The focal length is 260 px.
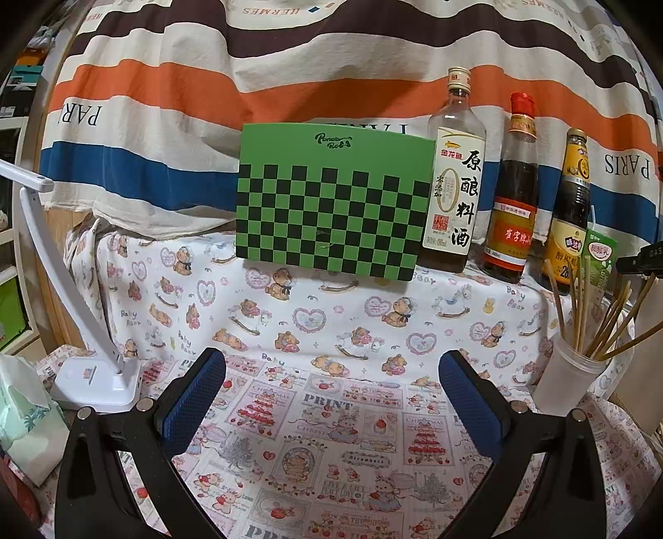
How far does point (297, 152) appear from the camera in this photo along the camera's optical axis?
201mm

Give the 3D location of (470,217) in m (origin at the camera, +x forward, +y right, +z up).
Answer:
(0.251, 0.158, 0.067)

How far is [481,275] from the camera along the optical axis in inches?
10.81

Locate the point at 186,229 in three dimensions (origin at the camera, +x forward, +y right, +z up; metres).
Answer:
(0.295, -0.190, 0.062)

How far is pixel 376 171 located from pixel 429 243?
0.11 m

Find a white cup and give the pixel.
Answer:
(568,377)

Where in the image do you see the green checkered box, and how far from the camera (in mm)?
(332,203), 215 mm

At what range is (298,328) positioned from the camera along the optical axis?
0.933 ft

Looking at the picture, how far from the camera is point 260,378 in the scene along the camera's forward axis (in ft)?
0.92

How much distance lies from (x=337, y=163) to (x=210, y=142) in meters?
0.18

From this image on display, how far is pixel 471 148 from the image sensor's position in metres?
0.22

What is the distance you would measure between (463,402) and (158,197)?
37.4cm

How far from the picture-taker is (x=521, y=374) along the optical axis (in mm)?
278

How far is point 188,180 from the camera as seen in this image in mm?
268

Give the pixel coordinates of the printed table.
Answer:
(332, 332)

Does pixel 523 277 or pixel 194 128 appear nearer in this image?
pixel 194 128

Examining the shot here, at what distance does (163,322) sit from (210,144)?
10.25 inches

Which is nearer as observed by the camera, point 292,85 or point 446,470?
point 446,470

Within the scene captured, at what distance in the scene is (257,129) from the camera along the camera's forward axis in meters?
0.20
